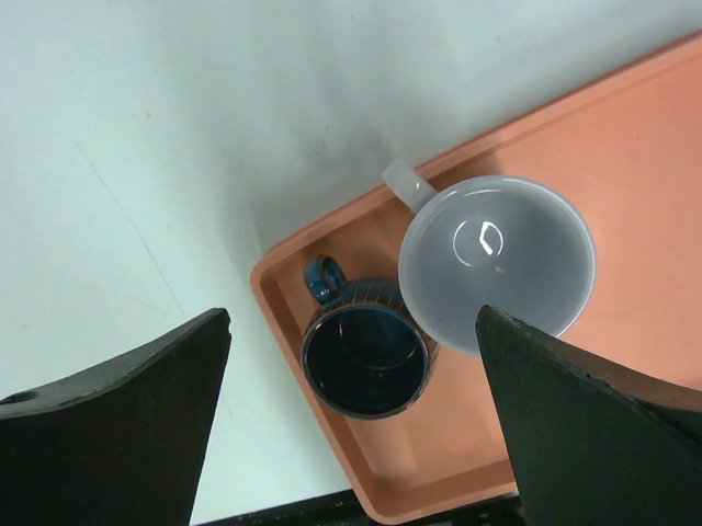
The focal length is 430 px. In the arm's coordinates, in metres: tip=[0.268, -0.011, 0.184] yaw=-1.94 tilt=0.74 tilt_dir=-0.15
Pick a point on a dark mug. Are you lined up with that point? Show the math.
Dark mug: at (369, 356)
Going straight down, the gripper lands at: (398, 250)
Offset right in the image ≈ -0.019 m
Offset up in the image ≈ -0.075 m
Image right, in the arm's axes = (cos(yaw), sin(yaw)) = (cos(-1.94), sin(-1.94)) = (-0.361, -0.933)
Image up, in the arm's axes = (-sin(yaw), cos(yaw)) = (0.933, -0.361)
Move = offset right · image right + offset up · image up = -0.019 · (-0.361, -0.933) + (-0.075) · (0.933, -0.361) = (-0.063, 0.045) m
Goal = tip + move = (0.268, -0.011) + (-0.063, 0.045) = (0.205, 0.034) m
Distance to move = √((-0.063)² + 0.045²) = 0.077 m
Lined up (within 0.02 m)? 0.077 ≥ 0.02, so no
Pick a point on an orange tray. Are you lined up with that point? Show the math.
Orange tray: at (615, 145)
Going straight down, the gripper lands at: (398, 250)
Offset right in the image ≈ 0.135 m
Offset up in the image ≈ 0.069 m
Image right, in the arm's axes = (cos(yaw), sin(yaw)) = (cos(-1.94), sin(-1.94)) = (-0.361, -0.933)
Image up, in the arm's axes = (-sin(yaw), cos(yaw)) = (0.933, -0.361)
Move = offset right · image right + offset up · image up = 0.135 · (-0.361, -0.933) + 0.069 · (0.933, -0.361) = (0.016, -0.151) m
Goal = tip + move = (0.268, -0.011) + (0.016, -0.151) = (0.284, -0.162) m
Distance to move = √(0.016² + (-0.151)²) = 0.152 m
Lined up (within 0.02 m)? 0.152 ≥ 0.02, so no
